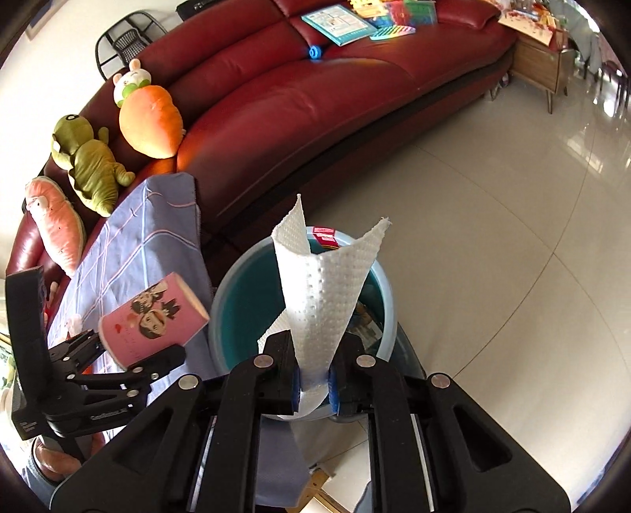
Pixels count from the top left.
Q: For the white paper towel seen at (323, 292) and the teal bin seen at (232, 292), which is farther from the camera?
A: the teal bin
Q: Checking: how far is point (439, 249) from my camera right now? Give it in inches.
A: approximately 26.1 in
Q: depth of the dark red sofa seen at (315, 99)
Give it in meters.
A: approximately 0.510 m
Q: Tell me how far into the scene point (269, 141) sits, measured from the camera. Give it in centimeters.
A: approximately 51.7 cm
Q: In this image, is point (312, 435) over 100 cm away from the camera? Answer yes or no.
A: no
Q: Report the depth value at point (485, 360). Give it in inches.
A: approximately 18.6 in
